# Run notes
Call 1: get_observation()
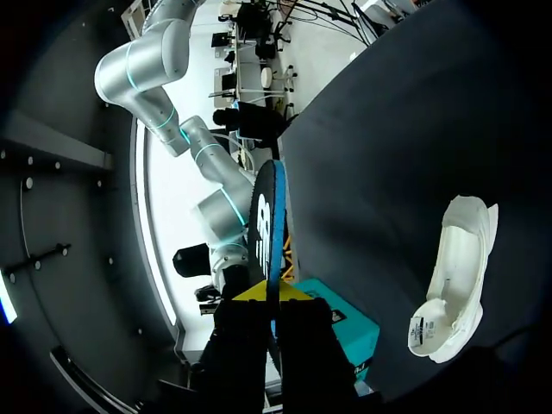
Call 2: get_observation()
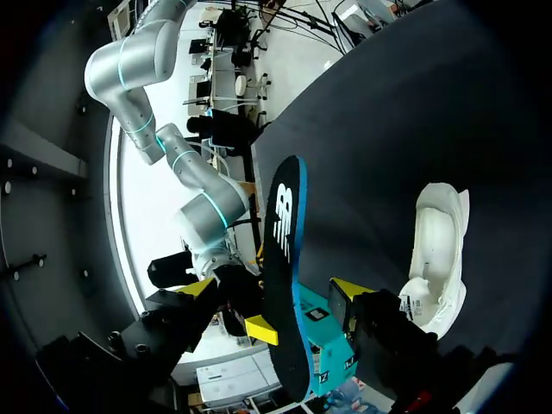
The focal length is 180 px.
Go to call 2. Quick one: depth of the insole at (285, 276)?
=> 13 centimeters from the camera.
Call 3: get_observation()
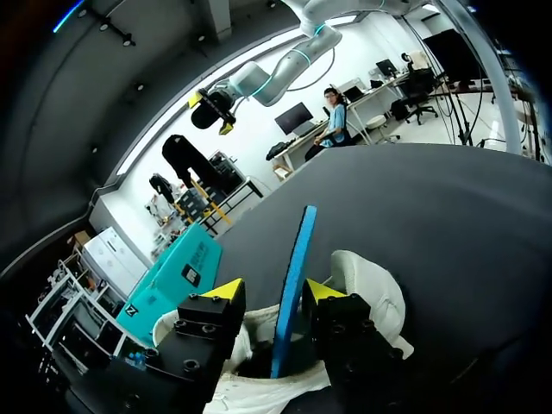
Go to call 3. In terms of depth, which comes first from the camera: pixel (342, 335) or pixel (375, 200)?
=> Pixel (342, 335), by the look of it.
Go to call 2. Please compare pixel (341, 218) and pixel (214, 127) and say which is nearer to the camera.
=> The closer one is pixel (341, 218).
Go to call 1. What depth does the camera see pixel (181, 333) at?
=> About 290 centimeters.
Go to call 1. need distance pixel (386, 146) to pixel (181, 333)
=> It's about 439 centimeters.
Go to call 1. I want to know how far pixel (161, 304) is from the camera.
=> Roughly 252 centimeters.
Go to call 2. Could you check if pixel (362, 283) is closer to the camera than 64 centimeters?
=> Yes
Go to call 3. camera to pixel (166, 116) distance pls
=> I'd estimate 236 centimeters.
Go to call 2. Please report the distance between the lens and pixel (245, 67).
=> Roughly 290 centimeters from the viewpoint.
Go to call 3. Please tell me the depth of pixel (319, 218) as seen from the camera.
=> 41 centimeters.
